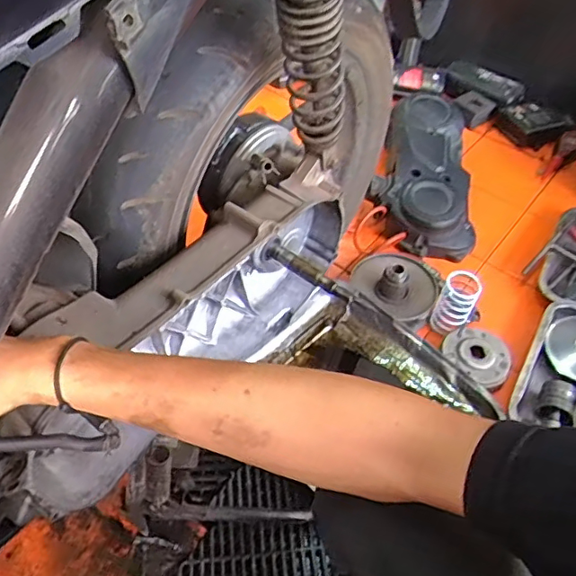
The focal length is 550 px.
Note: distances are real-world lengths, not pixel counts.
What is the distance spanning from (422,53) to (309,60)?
96.6 centimetres

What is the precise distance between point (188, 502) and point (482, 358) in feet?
1.666

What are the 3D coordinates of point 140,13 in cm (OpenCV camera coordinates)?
(-6.4, -12.0, 24.1)

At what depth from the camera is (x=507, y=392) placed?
86.5 cm

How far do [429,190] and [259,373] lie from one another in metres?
0.799

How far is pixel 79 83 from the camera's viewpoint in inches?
9.96

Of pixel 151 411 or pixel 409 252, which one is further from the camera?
pixel 409 252

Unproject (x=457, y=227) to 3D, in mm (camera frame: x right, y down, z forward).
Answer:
(321, -114, 1040)

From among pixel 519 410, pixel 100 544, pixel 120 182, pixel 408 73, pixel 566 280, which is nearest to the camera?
pixel 120 182

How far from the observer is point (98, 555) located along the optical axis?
721mm

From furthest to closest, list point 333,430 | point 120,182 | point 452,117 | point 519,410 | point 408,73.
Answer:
point 408,73
point 452,117
point 519,410
point 120,182
point 333,430

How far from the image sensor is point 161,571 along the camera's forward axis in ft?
2.336

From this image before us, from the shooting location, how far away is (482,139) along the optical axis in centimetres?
126.5

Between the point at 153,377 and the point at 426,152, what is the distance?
942mm

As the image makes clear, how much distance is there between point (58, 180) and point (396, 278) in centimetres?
73.2

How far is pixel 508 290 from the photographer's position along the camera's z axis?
1044mm

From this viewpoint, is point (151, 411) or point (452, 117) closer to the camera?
point (151, 411)

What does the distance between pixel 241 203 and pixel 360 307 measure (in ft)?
1.144

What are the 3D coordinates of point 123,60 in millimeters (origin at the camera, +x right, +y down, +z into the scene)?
(-76, -105, 253)

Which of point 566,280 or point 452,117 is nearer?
point 566,280

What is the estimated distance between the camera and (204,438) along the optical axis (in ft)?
1.206

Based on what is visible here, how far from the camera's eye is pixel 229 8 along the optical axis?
1.678 ft

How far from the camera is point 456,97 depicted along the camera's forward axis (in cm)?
136.7
